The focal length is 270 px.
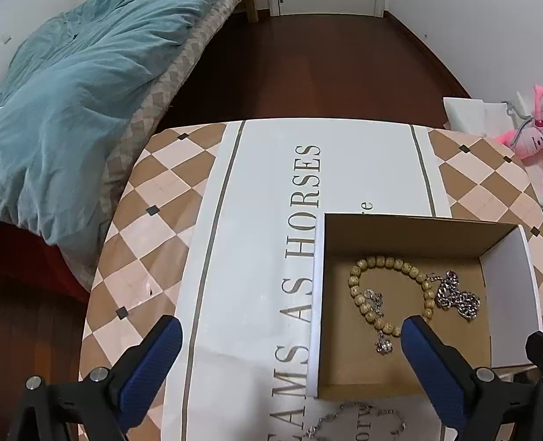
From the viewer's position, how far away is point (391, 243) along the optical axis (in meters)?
0.21

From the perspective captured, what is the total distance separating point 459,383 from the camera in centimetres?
5.4

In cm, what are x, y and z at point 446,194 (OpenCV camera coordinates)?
(19.7, -3.3, 25.8)

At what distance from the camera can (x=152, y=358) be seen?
8.0 centimetres

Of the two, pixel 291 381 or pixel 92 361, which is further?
pixel 92 361

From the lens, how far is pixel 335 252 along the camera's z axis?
230 millimetres

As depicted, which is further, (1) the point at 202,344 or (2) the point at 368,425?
(1) the point at 202,344

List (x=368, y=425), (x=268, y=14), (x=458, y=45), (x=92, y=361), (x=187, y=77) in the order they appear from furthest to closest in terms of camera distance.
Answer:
(x=268, y=14) → (x=458, y=45) → (x=187, y=77) → (x=92, y=361) → (x=368, y=425)

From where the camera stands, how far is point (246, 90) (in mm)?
1165

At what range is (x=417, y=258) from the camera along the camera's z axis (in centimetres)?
22.4

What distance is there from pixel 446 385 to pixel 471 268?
20.6 centimetres

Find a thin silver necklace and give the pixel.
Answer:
(354, 433)

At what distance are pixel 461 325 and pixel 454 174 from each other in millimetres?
181

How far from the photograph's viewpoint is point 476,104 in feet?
2.18

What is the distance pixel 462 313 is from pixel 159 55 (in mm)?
629

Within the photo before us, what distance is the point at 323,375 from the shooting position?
0.616ft

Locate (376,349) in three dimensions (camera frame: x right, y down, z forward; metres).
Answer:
(0.085, 0.105, 0.190)

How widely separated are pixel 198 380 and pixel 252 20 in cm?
230.9
